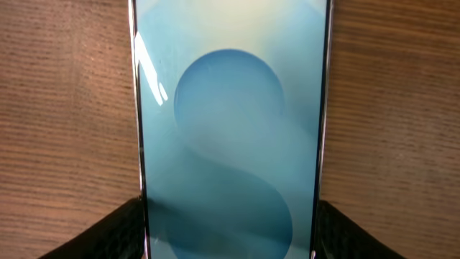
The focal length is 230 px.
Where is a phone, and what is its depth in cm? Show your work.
Location: (231, 55)
Edge pixels: (138, 129), (323, 129)
Span in the image = 323 - 138 = 185 px
Actual span ≈ 7.4 cm
Distance from the camera = focal length * actual span / span in the image = 230 * 7.4 / 185 = 9.2 cm
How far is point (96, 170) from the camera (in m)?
0.10
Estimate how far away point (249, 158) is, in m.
0.09
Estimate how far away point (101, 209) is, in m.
0.10
